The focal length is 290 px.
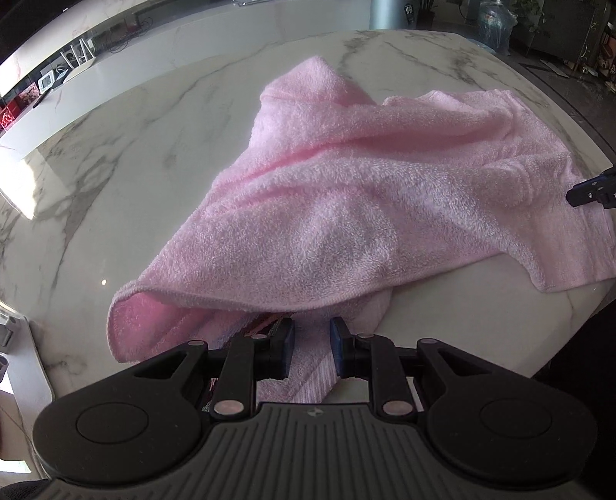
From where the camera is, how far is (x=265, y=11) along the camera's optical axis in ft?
3.274

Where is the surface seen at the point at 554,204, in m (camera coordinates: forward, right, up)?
(0.204, 0.235, 0.050)

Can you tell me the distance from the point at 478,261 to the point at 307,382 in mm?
149

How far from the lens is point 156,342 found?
0.457 ft

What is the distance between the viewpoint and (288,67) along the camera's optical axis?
1.121 feet

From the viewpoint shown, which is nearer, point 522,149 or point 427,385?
point 427,385

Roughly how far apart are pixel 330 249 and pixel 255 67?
34.0 cm

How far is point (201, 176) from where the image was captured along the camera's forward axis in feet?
0.791

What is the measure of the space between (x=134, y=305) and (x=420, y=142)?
23.9 centimetres

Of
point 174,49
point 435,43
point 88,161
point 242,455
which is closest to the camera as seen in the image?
point 242,455

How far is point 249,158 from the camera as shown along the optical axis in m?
0.203

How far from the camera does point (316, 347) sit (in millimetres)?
156

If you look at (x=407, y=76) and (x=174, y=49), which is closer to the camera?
(x=407, y=76)

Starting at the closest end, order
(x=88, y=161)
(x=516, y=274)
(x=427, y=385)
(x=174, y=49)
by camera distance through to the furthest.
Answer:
(x=427, y=385) < (x=516, y=274) < (x=88, y=161) < (x=174, y=49)

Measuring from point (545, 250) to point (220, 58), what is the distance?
0.520 meters

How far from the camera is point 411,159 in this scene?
0.719ft

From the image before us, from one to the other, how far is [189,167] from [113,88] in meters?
1.381

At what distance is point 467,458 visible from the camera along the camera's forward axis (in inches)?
1.53

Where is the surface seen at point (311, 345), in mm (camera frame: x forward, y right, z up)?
(157, -1, -51)

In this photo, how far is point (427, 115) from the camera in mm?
203

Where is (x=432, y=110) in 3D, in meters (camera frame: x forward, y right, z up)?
(0.208, 0.102, 0.124)

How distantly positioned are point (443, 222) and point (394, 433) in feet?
0.518

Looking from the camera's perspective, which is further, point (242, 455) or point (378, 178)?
point (378, 178)
